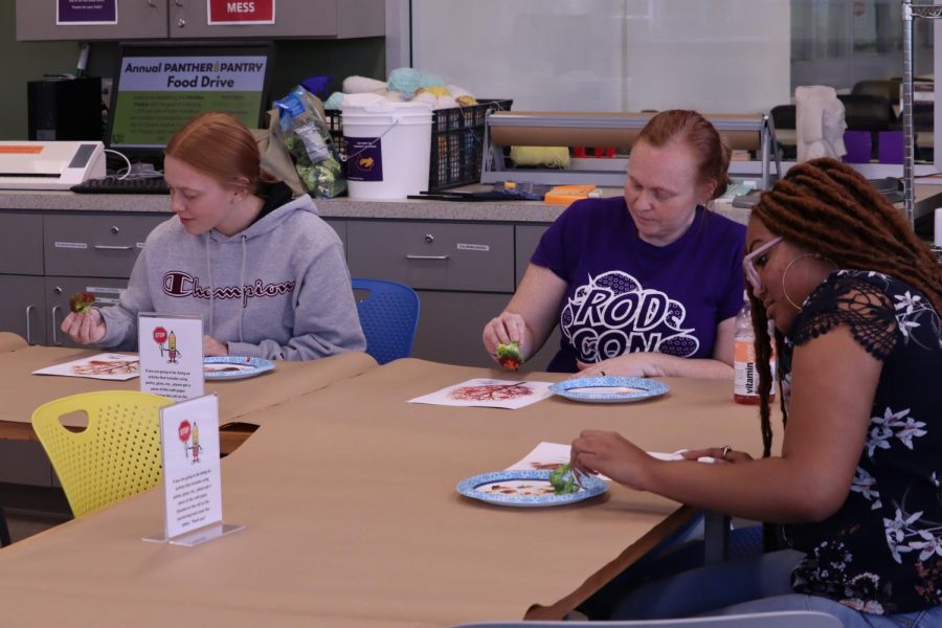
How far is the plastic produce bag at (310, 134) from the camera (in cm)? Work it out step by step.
Opposite edges: (295, 87), (332, 198)
Actual size ≈ 36.6 cm
Size in pixels = √((332 - 295)² + (198 - 87)²) = 117 px
Focal length ≈ 2340 px
Depth = focal length · actual size / size in pixels = 2340 · 36.6 / 117 = 732.0 cm
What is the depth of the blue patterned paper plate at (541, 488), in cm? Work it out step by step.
Opposite edges: (456, 488), (608, 488)
Actual size ≈ 20.7 cm
Size in pixels = 608 - 456 = 152 px
Depth = focal length · actual size / size in pixels = 2340 · 20.7 / 152 = 318.7 cm
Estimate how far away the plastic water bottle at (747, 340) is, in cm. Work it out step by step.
Opposite edges: (745, 292), (745, 404)
Actual size ≈ 19.2 cm
Size in pixels = 404 - 292 = 112 px
Depth = focal length · actual size / size in pixels = 2340 · 19.2 / 112 = 401.1 cm
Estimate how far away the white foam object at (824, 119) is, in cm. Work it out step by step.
Opposite edges: (820, 85), (820, 157)
Actual size ≈ 22.5 cm
Size in pixels = 157 - 85 = 72 px
Depth = focal length · actual size / size in pixels = 2340 · 22.5 / 72 = 731.2 cm
